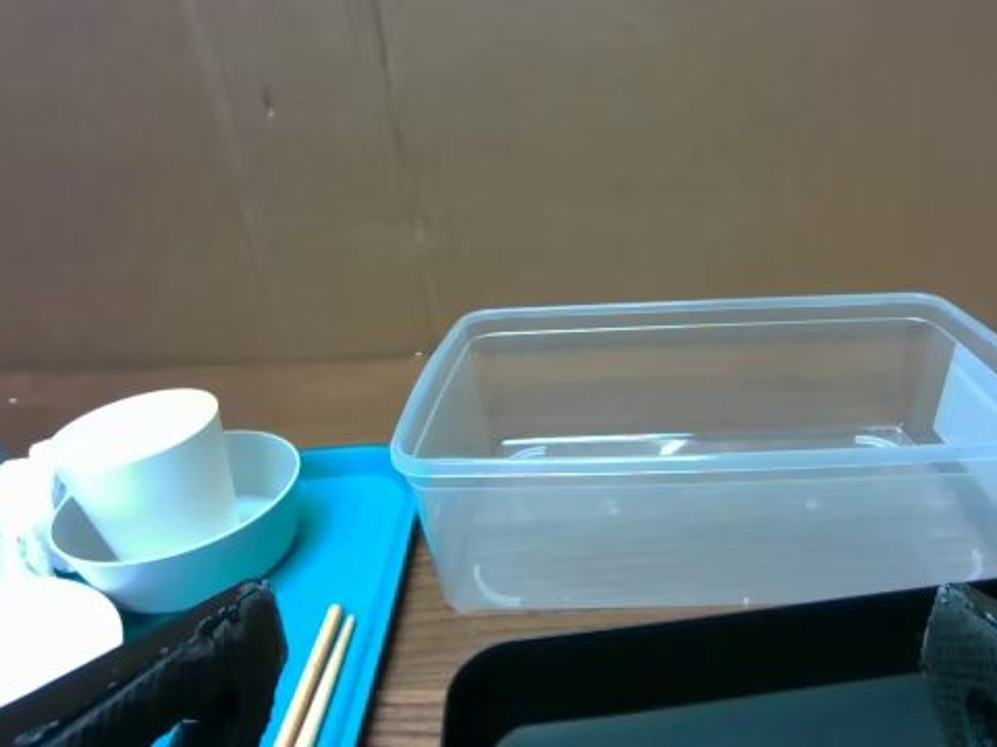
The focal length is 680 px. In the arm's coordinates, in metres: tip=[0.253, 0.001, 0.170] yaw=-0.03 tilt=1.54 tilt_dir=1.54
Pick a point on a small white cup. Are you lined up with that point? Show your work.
Small white cup: pixel (138, 453)
Where the gripper would land if lowered vertically: below the picture
Gap right in the picture ≈ -0.248 m
Gap up in the picture ≈ 0.220 m
Picture right, in the arm's axes = (cos(yaw), sin(yaw)) = (cos(-0.03), sin(-0.03)) = (1.000, -0.030)
Picture up, in the arm's axes = (-sin(yaw), cos(yaw)) = (0.030, 1.000)
Move = gap right × picture right + gap up × picture up = -0.248 × (1.000, -0.030) + 0.220 × (0.030, 1.000) = (-0.241, 0.227) m
New position = tip + move = (0.253, 0.001) + (-0.241, 0.227) = (0.012, 0.228) m
Distance to move = √((-0.241)² + 0.227²) = 0.331 m
Lined up (within 0.02 m)? 0.331 ≥ 0.02, so no
